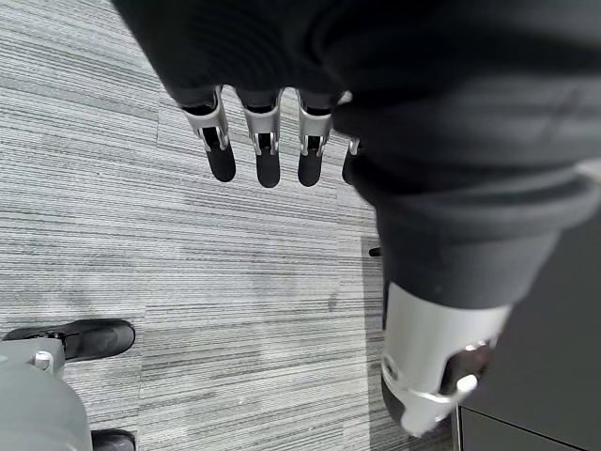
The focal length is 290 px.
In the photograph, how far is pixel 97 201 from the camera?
53.3cm

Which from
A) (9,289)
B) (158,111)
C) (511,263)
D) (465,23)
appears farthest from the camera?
(158,111)

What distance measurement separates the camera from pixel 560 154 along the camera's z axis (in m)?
0.051

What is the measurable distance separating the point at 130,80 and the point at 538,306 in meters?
0.849

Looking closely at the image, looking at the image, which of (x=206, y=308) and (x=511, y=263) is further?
(x=206, y=308)

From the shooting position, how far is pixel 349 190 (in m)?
0.804

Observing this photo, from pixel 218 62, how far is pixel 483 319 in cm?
9.3

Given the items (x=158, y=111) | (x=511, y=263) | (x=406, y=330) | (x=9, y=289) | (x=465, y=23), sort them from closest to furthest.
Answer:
(x=465, y=23) → (x=511, y=263) → (x=406, y=330) → (x=9, y=289) → (x=158, y=111)

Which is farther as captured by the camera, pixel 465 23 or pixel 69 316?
pixel 69 316

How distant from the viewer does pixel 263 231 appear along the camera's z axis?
665 millimetres

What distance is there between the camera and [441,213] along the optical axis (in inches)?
2.41

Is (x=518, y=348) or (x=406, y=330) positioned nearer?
(x=406, y=330)

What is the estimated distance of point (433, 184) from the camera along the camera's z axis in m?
0.060

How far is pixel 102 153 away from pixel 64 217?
13.3cm

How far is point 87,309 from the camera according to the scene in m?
0.506

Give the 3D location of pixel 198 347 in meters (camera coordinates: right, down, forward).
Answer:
(-0.210, 0.204, 0.573)

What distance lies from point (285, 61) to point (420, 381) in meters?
0.096

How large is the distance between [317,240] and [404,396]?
0.642 meters

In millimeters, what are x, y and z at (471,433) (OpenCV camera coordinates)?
(315, 363, 556)

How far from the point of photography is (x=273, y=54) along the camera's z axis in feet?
0.221

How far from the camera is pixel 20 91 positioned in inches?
19.71

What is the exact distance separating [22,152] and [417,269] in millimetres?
680

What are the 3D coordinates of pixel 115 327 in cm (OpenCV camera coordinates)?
(-33.4, 14.8, 51.3)
